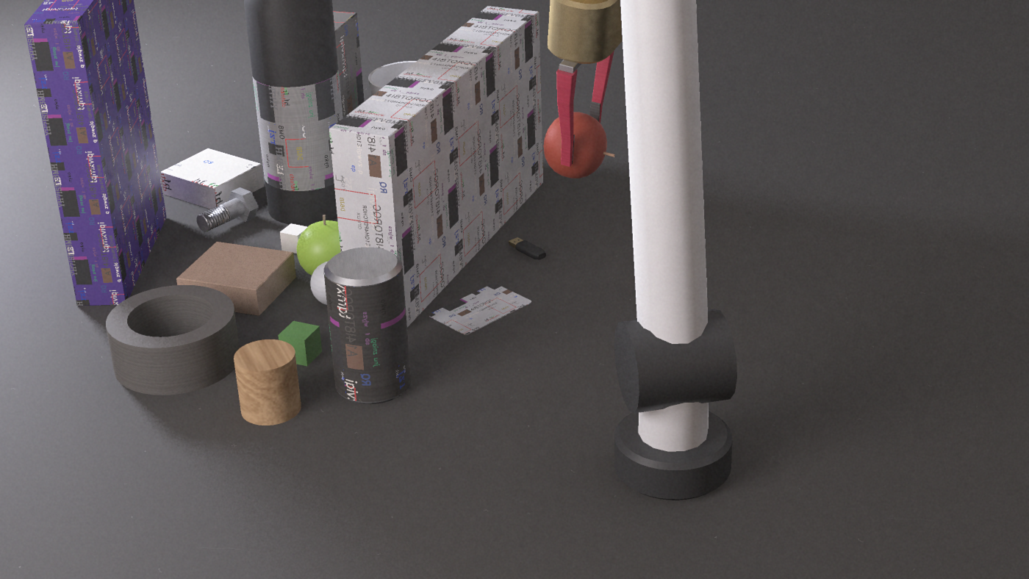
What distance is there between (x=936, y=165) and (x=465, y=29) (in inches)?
21.54

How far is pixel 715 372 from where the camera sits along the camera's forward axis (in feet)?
3.952

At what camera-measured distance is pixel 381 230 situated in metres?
1.440

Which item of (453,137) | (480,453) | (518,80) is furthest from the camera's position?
(518,80)

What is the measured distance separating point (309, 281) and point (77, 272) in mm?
220

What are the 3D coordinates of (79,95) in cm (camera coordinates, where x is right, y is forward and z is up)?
(-39.0, 144.2, 17.5)

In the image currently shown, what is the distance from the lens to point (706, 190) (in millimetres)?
1729

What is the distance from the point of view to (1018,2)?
2.225 m

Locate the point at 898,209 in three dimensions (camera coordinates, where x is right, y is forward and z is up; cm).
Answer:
(40.1, 167.6, 8.4)

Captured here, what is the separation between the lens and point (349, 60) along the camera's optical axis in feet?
5.745

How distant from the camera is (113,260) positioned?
59.97 inches

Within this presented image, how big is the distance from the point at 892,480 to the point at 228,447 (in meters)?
0.538

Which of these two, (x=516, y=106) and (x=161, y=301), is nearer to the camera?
(x=161, y=301)

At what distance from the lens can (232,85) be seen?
204.5cm

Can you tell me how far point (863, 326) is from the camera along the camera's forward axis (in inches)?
57.76

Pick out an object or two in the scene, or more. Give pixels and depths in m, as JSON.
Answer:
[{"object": "cylinder", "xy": [267, 382], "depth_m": 1.335}]

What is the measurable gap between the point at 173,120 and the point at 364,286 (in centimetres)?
72.3

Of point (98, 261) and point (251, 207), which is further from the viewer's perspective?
point (251, 207)
